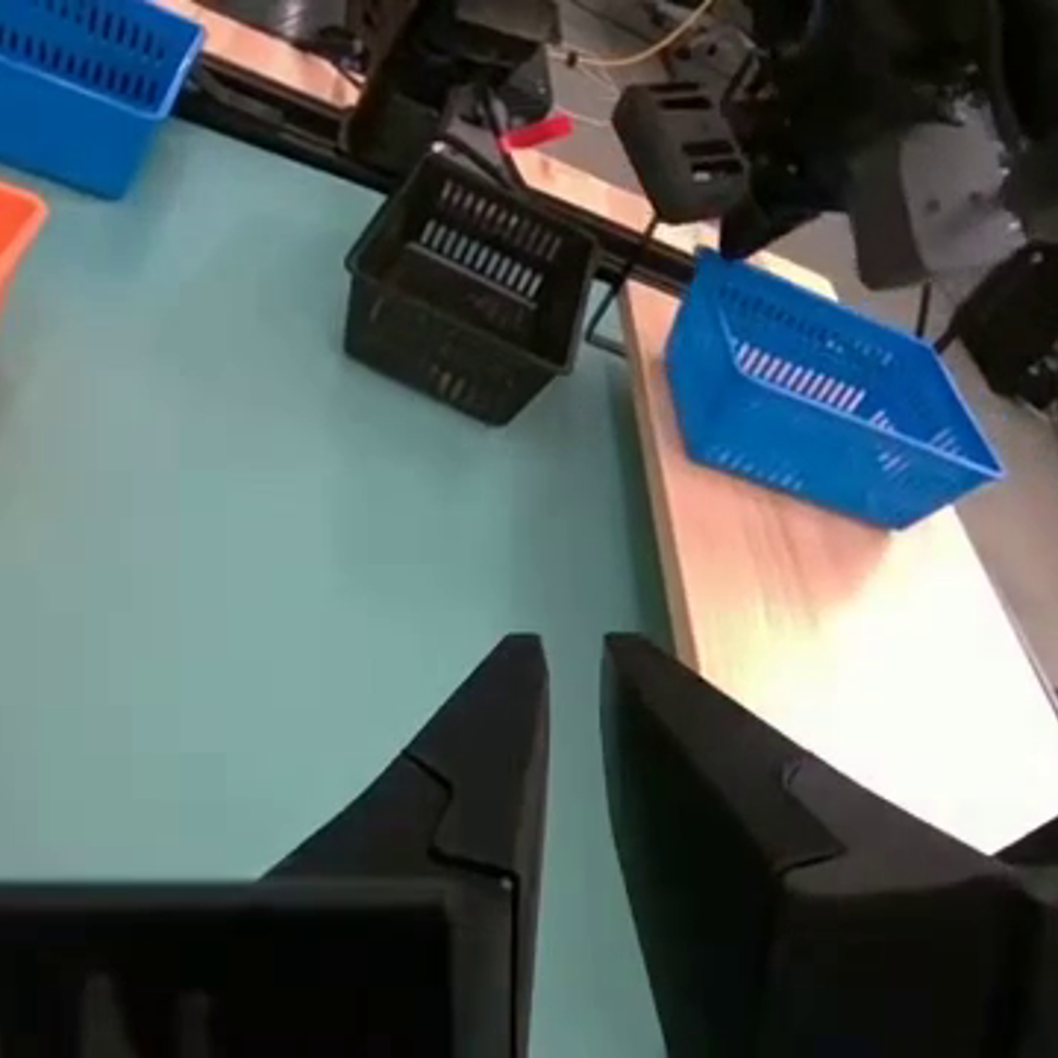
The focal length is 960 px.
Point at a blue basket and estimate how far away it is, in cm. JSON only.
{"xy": [780, 436], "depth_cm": 43.1}
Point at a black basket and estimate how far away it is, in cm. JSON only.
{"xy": [471, 268], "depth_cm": 55.1}
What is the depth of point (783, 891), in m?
0.058
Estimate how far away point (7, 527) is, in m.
0.316
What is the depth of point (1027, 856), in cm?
19.6
